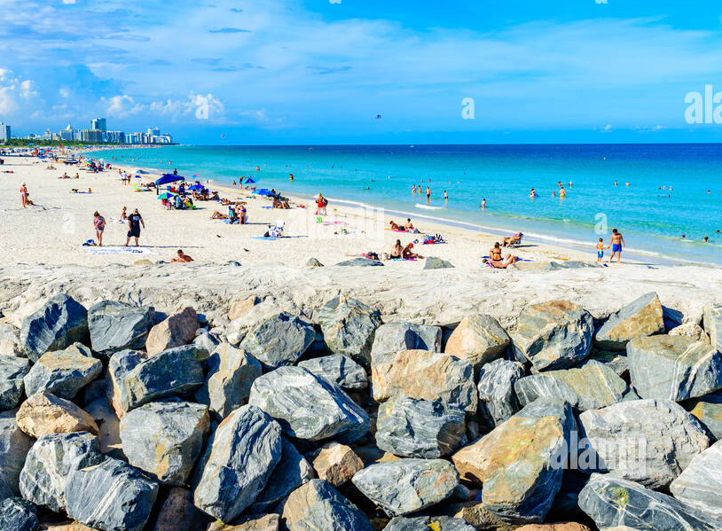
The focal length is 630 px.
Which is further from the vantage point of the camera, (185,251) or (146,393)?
(185,251)

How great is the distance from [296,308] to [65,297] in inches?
101

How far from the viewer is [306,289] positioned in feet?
25.1

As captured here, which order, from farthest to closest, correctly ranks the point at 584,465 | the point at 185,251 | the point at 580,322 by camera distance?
the point at 185,251 → the point at 580,322 → the point at 584,465

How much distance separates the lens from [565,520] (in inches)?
207

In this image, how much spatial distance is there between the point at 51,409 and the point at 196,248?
19955 millimetres

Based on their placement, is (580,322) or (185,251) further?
(185,251)

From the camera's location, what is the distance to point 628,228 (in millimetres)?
36618

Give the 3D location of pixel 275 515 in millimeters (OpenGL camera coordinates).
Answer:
(-675, -1959, -4899)

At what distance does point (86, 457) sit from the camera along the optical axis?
202 inches

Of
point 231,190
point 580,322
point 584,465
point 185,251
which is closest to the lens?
point 584,465

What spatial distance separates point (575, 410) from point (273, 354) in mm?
2992

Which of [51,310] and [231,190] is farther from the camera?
[231,190]

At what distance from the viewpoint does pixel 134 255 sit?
68.4 feet

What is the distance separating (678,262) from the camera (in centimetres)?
2579

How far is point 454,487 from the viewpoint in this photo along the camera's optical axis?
5.08 m

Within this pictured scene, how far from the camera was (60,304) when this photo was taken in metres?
6.72

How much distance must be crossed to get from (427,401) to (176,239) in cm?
2349

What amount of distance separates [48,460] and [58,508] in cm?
40

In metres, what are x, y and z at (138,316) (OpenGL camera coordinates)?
(-2.38, -0.55, -6.61)

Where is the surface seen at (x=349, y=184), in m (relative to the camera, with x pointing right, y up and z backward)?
(-1.38, 8.80, -68.50)

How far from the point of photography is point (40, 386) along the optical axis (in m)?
5.86

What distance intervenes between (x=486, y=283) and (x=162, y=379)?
4.02m
